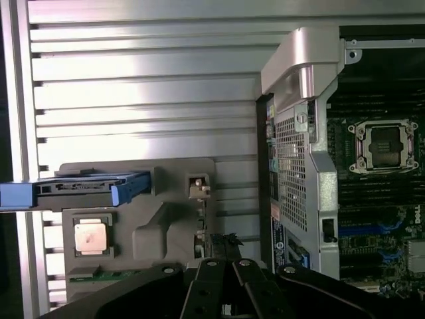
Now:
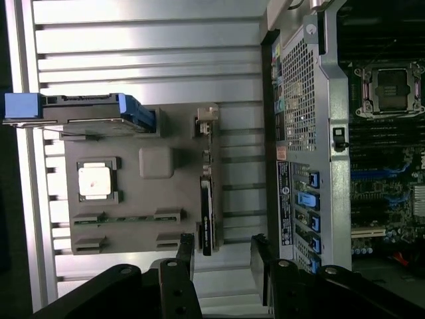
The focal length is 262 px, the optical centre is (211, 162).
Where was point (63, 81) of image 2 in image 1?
[61, 136]
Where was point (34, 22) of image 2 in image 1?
[33, 80]
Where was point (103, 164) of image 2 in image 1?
[99, 220]
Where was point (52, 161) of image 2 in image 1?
[49, 215]
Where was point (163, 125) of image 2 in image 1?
[158, 182]
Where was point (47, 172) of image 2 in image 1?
[44, 225]
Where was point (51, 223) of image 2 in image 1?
[47, 276]
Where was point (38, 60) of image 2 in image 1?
[36, 116]
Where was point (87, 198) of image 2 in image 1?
[83, 253]
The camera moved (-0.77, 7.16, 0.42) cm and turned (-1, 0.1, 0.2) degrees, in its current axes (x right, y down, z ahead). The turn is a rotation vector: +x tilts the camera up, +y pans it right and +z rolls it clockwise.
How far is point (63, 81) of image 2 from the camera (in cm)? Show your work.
Match in image 1: (61, 136)
Lens distortion: small
With the camera's turn undone = (61, 136) rotated by (1, -0.1, -0.2) degrees = (60, 132)
Disparity in y = 132 - 81 = 51 px
Pixels from centre = 132 - 162 = -30 px
Depth = (focal length × move down - pixels from centre × move ahead) / disparity = (262 × 7.16 - (-30) × 0.42) / 51 = (1875.92 - (-12.6)) / 51 = 1888.52 / 51 = 37.0 cm
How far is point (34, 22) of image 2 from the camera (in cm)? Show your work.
Match in image 1: (33, 80)
Lens distortion: small
With the camera's turn undone = (33, 80) rotated by (1, -0.1, -0.2) degrees = (31, 75)
Disparity in y = 75 - 22 = 53 px
Pixels from centre = 75 - 162 = -87 px
Depth = (focal length × move down - pixels from centre × move ahead) / disparity = (262 × 7.16 - (-87) × 0.42) / 53 = (1875.92 - (-36.54)) / 53 = 1912.46 / 53 = 36.1 cm
